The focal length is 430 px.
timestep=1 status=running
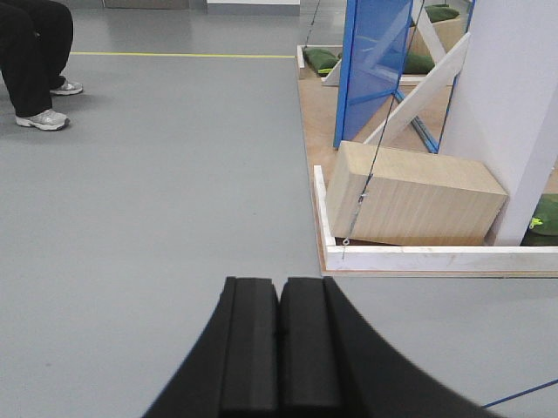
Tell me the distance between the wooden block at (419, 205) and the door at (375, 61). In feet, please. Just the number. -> 3.5
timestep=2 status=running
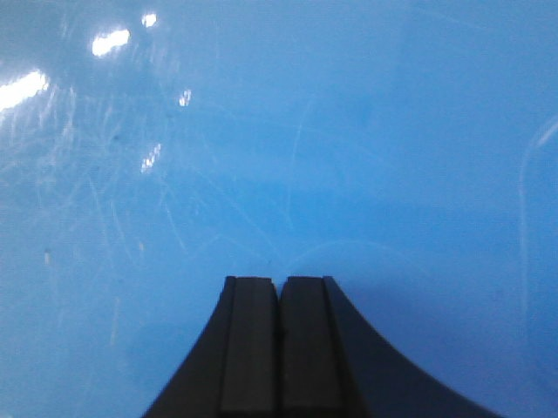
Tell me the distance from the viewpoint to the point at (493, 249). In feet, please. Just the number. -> 0.5
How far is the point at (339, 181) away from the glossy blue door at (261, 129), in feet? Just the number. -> 0.1
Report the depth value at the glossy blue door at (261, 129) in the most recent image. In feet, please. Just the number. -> 0.5
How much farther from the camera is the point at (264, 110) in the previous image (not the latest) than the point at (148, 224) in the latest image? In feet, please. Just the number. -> 7.9
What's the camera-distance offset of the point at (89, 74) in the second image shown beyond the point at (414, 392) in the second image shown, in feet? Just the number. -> 0.3
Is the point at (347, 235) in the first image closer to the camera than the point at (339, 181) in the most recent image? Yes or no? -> No
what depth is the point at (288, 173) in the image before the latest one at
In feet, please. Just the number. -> 6.4
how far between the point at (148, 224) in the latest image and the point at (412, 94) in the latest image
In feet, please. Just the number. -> 0.4
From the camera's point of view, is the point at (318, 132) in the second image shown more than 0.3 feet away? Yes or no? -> Yes
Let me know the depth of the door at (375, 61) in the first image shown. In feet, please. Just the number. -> 7.0
